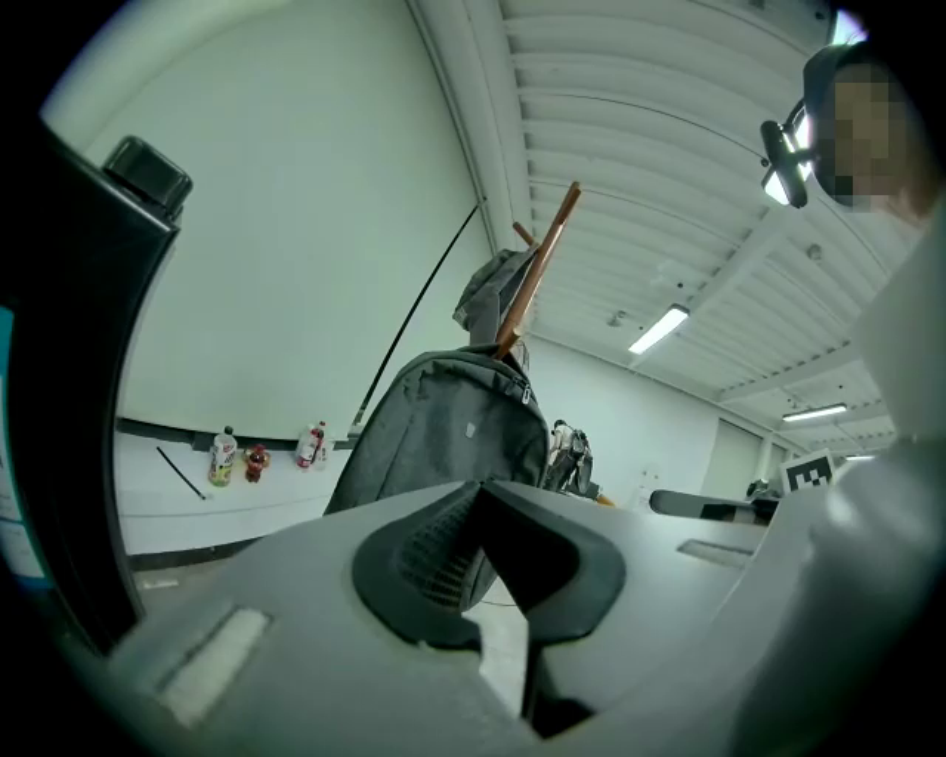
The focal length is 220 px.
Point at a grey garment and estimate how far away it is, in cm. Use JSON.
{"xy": [488, 297], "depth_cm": 40.5}
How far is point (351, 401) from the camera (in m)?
1.229
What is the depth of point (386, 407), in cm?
27.1
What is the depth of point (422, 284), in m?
1.427
